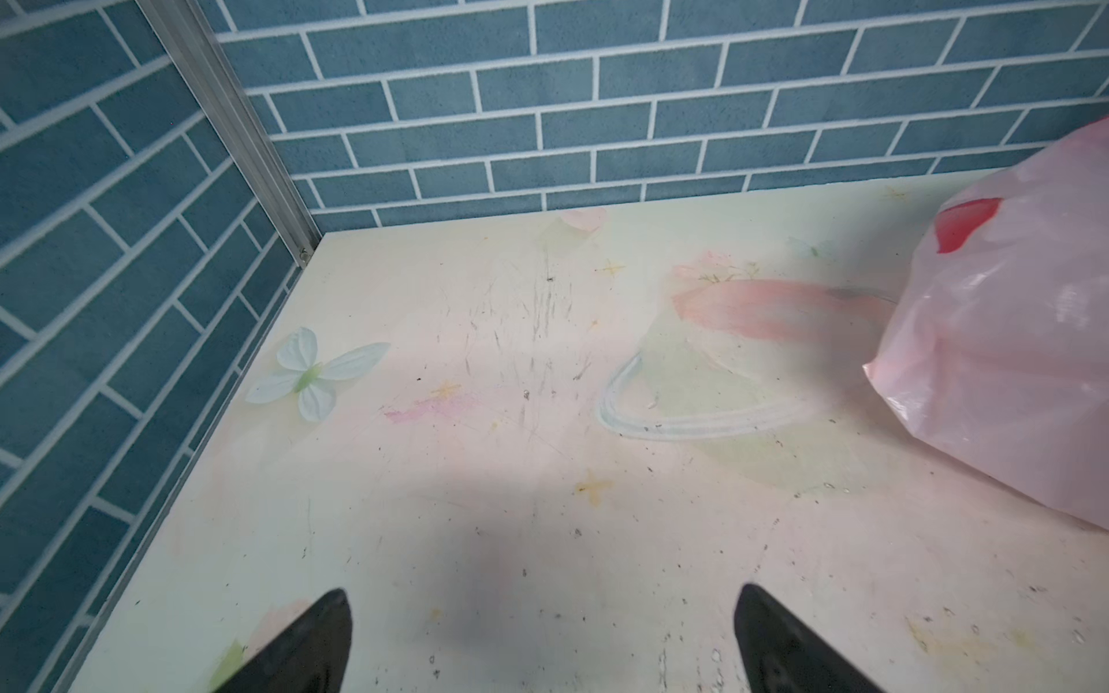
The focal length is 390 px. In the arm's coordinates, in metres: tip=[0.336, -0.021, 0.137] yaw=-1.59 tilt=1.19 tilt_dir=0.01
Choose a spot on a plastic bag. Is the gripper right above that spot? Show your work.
Plastic bag: at (999, 306)
Going straight down, the gripper lands at: (558, 666)
Error right in the image ≈ 0.226 m
Error up in the image ≈ 0.124 m
Image right, in the arm's axes = (cos(yaw), sin(yaw)) = (cos(-1.59), sin(-1.59)) = (-0.019, -1.000)
Image up, in the arm's axes = (-sin(yaw), cos(yaw)) = (1.000, -0.019)
Move = error right * image right + error up * image up = 0.226 * (-0.019, -1.000) + 0.124 * (1.000, -0.019) = (0.120, -0.228) m
Target = tip + move = (0.336, -0.021) + (0.120, -0.228) = (0.456, -0.249) m
Distance to move = sqrt(0.120^2 + (-0.228)^2) = 0.258 m
Lined up (within 0.02 m)? 0.258 >= 0.02, so no
